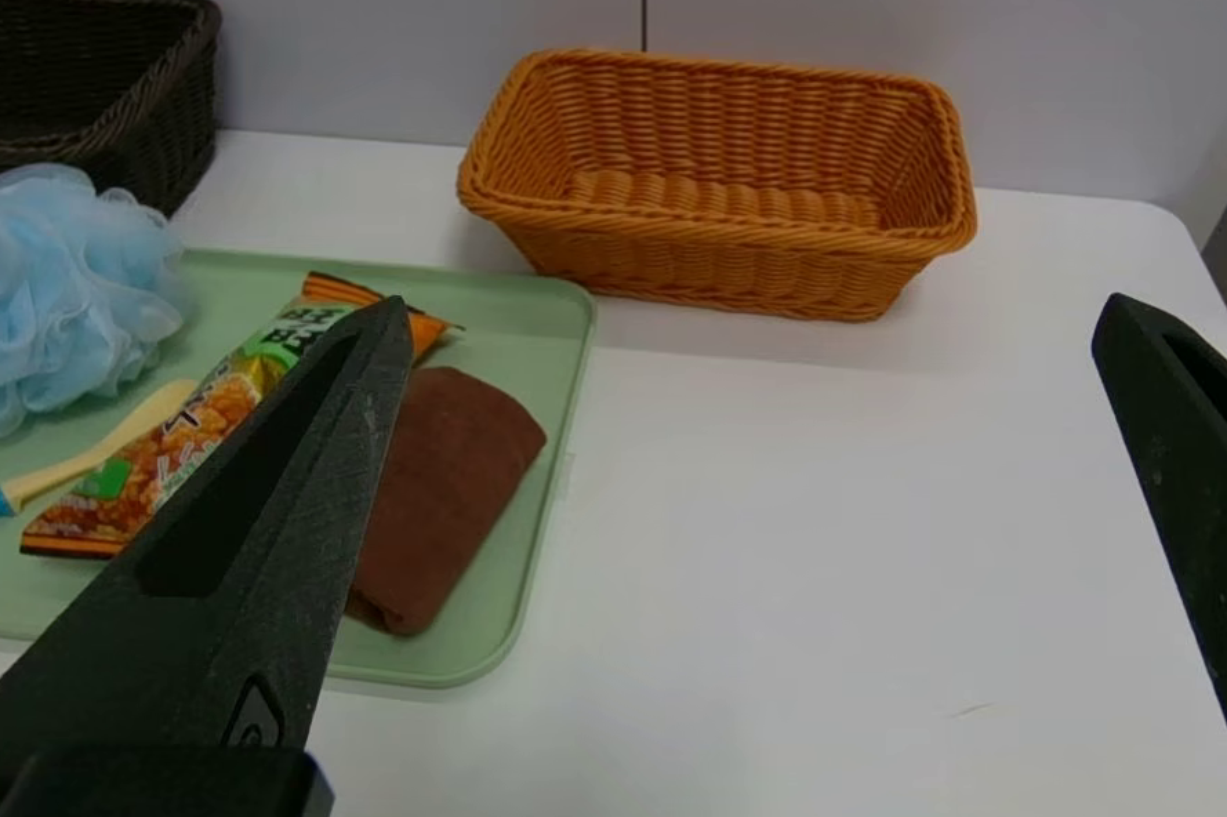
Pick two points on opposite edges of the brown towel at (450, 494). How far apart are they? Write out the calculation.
Physical span: about 12.1 cm
Edges: (408, 634), (485, 382)
Span in the image = sqrt((485 - 408)^2 + (634 - 382)^2) = 264 px
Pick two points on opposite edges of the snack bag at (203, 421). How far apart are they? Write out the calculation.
Physical span: about 21.2 cm
Edges: (55, 554), (357, 285)
Span in the image = sqrt((357 - 55)^2 + (554 - 285)^2) = 404 px
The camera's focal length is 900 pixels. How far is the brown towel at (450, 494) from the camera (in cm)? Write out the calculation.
Distance from the camera = focal length * physical span / span in the image = 900 * 12.1 / 264 = 41.2 cm
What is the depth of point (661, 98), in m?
0.630
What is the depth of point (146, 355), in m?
0.502
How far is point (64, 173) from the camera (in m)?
0.492
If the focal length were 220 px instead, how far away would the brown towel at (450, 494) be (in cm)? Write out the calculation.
Distance from the camera = focal length * physical span / span in the image = 220 * 12.1 / 264 = 10.1 cm
